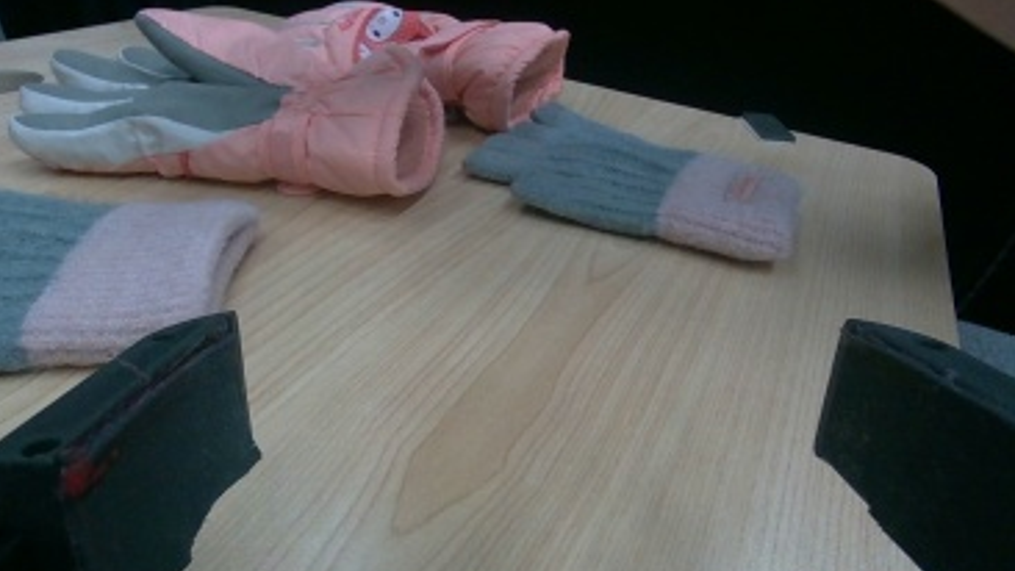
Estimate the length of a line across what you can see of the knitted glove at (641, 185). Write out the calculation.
Real size ≈ 15.5 cm
Edge pixels: (486, 138), (793, 232)
Size in the image = √((793 − 486)² + (232 − 138)²) = 321 px
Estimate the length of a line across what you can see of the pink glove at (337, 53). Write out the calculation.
Real size ≈ 23.5 cm
Edge pixels: (143, 29), (562, 82)
Size in the image = √((562 − 143)² + (82 − 29)²) = 422 px
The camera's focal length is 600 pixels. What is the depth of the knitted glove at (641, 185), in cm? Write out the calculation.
Distance from the camera = focal length × real size ÷ size in the image = 600 × 15.5 ÷ 321 = 29.0 cm
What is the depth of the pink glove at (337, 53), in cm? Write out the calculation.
Distance from the camera = focal length × real size ÷ size in the image = 600 × 23.5 ÷ 422 = 33.4 cm
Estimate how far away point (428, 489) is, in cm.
15.0
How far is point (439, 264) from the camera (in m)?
0.234
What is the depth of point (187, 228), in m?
0.210
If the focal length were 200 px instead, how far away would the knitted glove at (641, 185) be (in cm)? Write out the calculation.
Distance from the camera = focal length × real size ÷ size in the image = 200 × 15.5 ÷ 321 = 9.7 cm
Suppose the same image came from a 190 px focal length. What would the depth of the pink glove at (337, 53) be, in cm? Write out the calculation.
Distance from the camera = focal length × real size ÷ size in the image = 190 × 23.5 ÷ 422 = 10.6 cm
